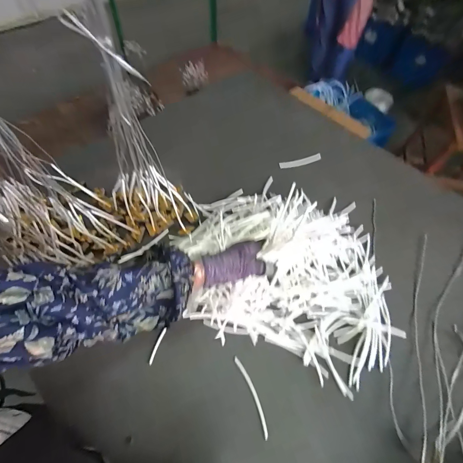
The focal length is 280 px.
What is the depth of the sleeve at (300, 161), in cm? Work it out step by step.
Opposite edges: (279, 167), (321, 156)
Physical span ≈ 12.2 cm
Span in the image = √((321 − 279)² + (167 − 156)²) = 43 px
Depth = focal length × physical span / span in the image = 280 × 12.2 / 43 = 79.4 cm
